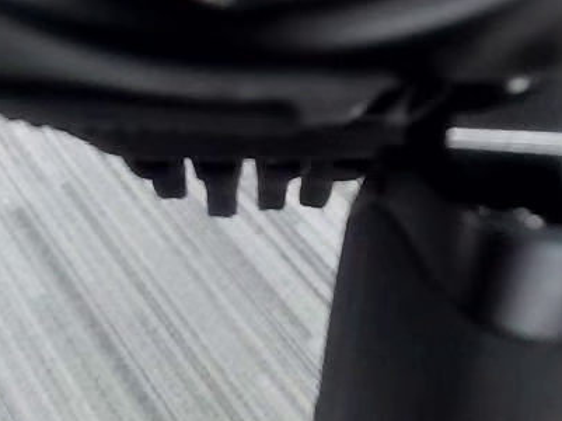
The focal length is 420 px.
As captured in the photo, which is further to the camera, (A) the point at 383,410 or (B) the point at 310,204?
(B) the point at 310,204

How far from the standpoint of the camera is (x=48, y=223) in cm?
57.1

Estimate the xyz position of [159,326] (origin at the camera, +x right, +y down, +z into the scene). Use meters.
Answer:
(-0.159, 0.153, 0.528)

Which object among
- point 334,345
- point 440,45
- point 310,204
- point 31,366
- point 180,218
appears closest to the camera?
point 440,45

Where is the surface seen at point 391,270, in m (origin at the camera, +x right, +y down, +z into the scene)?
(0.014, 0.008, 0.052)

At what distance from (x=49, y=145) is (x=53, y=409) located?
389mm

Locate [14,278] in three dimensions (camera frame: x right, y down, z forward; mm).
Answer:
(-351, 91, 524)

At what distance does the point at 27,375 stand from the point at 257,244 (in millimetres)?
337

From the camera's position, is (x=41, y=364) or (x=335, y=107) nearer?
(x=335, y=107)

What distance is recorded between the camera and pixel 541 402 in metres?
0.04

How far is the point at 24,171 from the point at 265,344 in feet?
1.44

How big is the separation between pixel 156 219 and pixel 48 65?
1.924ft

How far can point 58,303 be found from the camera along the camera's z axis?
51.8 centimetres

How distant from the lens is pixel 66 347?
0.49 metres

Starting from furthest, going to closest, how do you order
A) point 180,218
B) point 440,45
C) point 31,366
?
1. point 180,218
2. point 31,366
3. point 440,45

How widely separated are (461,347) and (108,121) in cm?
4.9

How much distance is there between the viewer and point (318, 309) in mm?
581

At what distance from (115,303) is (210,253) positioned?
146mm

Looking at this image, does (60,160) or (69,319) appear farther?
(60,160)

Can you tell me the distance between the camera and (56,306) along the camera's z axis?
51.6 cm

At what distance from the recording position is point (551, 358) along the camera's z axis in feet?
0.14

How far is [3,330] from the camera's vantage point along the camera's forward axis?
490 millimetres

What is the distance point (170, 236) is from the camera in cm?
59.6
